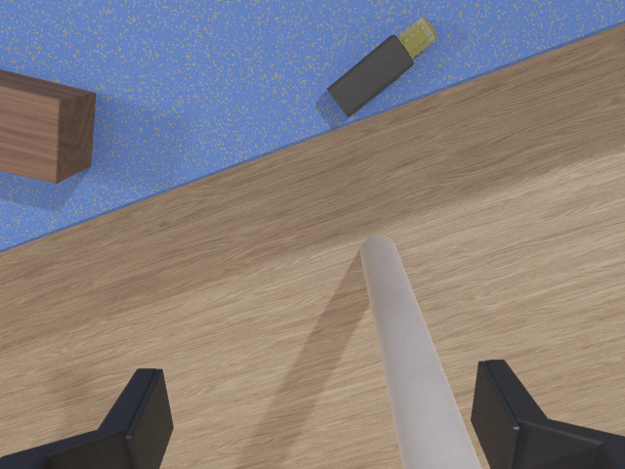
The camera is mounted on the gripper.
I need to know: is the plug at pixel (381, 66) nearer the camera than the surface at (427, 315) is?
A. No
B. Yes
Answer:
B
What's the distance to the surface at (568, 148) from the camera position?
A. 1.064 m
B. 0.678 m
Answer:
A
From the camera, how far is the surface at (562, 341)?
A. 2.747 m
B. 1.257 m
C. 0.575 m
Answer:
B
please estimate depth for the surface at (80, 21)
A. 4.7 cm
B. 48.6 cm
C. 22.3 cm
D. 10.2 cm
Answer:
C
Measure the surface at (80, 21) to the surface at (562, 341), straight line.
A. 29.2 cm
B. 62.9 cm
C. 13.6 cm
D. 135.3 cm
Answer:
D
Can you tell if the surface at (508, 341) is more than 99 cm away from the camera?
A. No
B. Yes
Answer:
B
